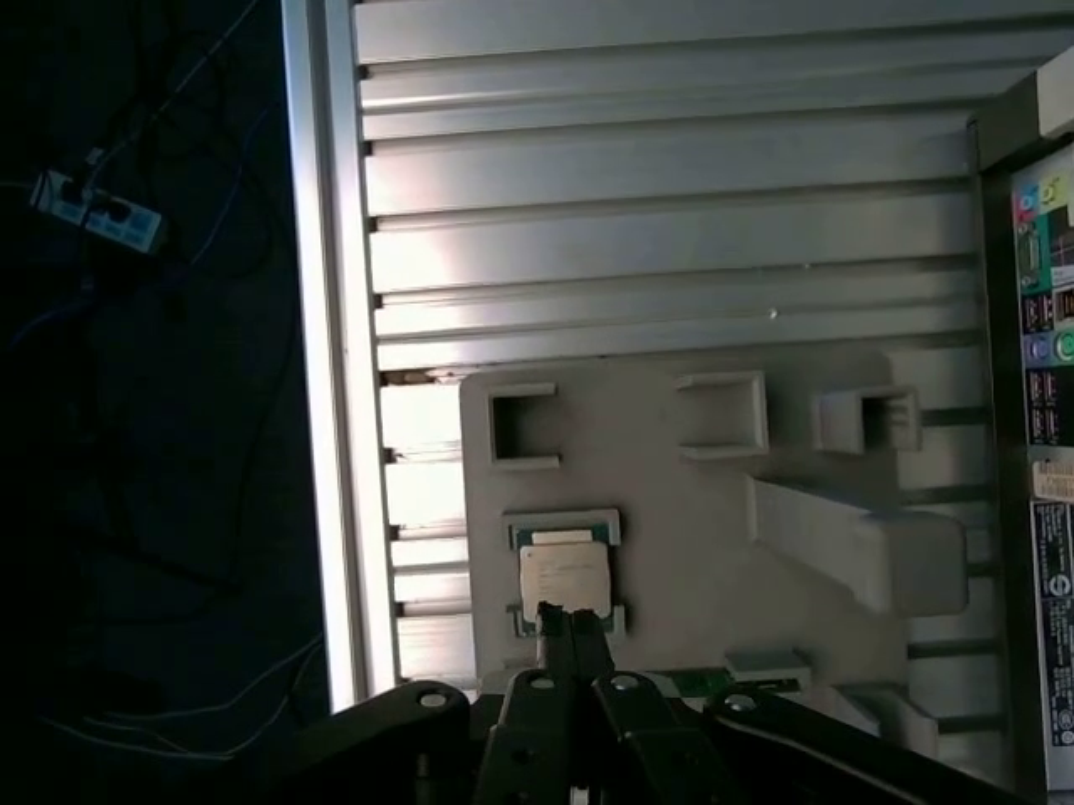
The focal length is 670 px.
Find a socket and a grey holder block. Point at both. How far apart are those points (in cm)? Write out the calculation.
Socket: pixel (113, 218), depth ~ 118.5 cm
Grey holder block: pixel (856, 420), depth ~ 29.4 cm
Gap across the image ~ 96.8 cm
Depth gap = 118.5 - 29.4 = 89.1 cm
Distance = sqrt(gap across the image**2 + depth gap**2) = sqrt(96.8**2 + 89.1**2) = 131.6 cm
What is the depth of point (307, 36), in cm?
34.1
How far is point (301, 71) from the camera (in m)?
0.34
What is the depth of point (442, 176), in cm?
34.2
